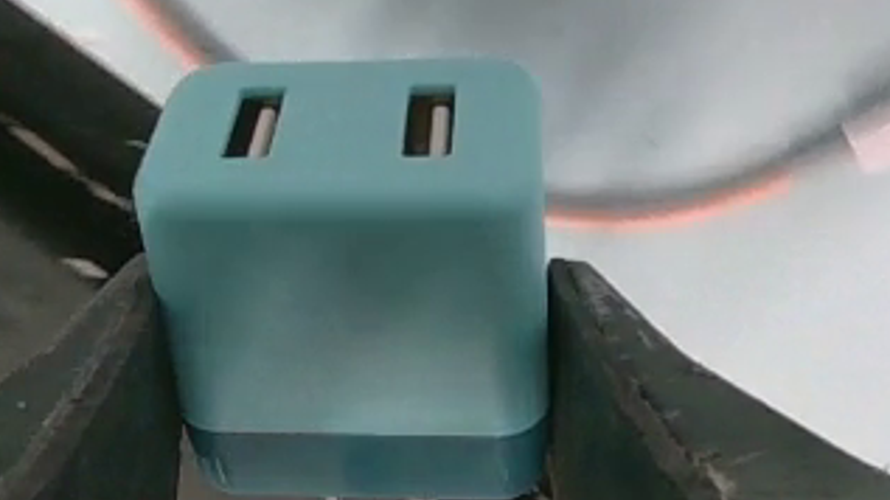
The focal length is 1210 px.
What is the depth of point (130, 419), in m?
0.106
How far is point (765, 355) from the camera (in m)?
0.181
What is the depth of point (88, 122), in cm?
19.0
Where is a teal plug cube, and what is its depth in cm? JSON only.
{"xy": [341, 178], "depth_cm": 11.3}
